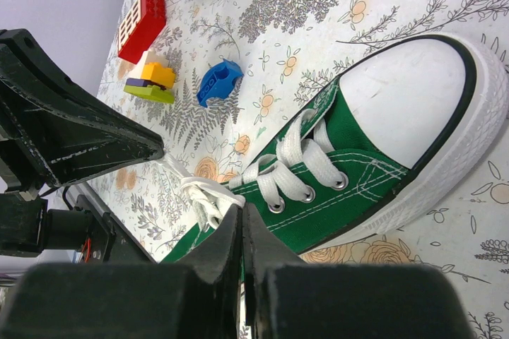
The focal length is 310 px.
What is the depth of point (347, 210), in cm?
15.2
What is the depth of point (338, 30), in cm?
22.2
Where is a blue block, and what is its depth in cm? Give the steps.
Location: (218, 84)
Edges: (201, 105), (233, 62)
Apparent size = sqrt((233 - 201)**2 + (105 - 62)**2) = 54 px
True size ~ 5.1 cm
Distance = focal length * true size / apparent size = 310 * 5.1 / 54 = 29.3 cm
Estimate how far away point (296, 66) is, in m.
0.245
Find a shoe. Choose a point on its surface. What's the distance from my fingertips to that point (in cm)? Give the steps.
Where the fingertips would meet: at (243, 210), depth ~ 14.9 cm
Shoe: at (386, 139), depth ~ 13.7 cm
Forward = object depth - fingertip depth = 13.7 - 14.9 = -1.2 cm
Right of the fingertips ~ 6.5 cm
Down from the fingertips ~ -3.3 cm
Total distance = sqrt(forward**2 + right**2 + down**2) = sqrt((-1.2)**2 + 6.5**2 + (-3.3)**2) = 7.4 cm
